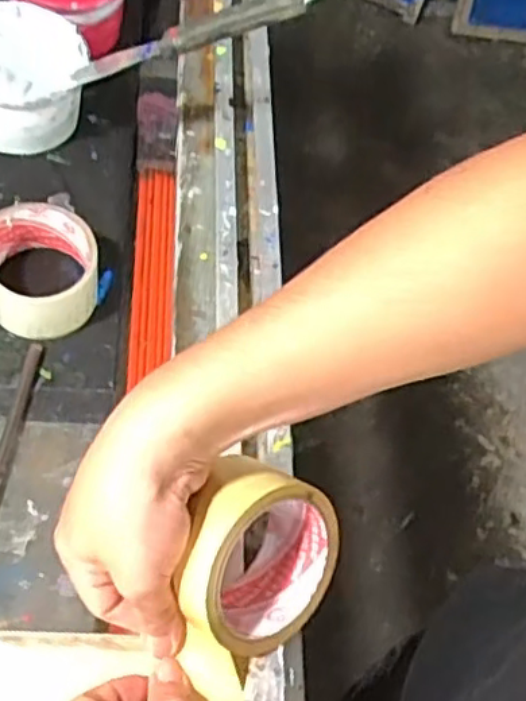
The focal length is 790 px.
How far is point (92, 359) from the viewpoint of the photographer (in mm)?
570

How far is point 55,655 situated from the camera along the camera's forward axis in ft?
1.380

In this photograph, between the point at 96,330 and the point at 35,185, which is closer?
the point at 96,330

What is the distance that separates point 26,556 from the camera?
0.497 metres

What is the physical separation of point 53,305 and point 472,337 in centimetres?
31.6

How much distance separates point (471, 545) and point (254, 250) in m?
0.994

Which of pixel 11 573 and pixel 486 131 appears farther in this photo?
pixel 486 131

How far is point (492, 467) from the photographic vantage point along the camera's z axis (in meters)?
1.516

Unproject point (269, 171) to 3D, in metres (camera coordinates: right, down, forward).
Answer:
(0.005, -0.147, 0.653)

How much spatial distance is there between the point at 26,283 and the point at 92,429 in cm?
14.7

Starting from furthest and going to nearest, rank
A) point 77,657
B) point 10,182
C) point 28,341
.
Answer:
point 10,182 → point 28,341 → point 77,657

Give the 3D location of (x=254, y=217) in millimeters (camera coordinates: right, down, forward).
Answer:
(-7, -109, 652)

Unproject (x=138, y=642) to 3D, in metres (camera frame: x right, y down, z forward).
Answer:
(-0.068, 0.159, 0.429)

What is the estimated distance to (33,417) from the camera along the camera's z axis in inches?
21.40

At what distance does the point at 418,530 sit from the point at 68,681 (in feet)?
3.601

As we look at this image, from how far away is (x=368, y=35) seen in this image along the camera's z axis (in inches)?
77.09

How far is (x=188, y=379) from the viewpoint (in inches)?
13.88

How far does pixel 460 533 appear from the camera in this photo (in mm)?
1457

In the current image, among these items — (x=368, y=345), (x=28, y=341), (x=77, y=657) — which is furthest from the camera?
(x=28, y=341)

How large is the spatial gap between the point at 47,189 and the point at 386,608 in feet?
3.115

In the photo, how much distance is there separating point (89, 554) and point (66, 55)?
1.419 feet

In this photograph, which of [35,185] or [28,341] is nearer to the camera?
[28,341]

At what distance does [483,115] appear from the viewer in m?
1.797
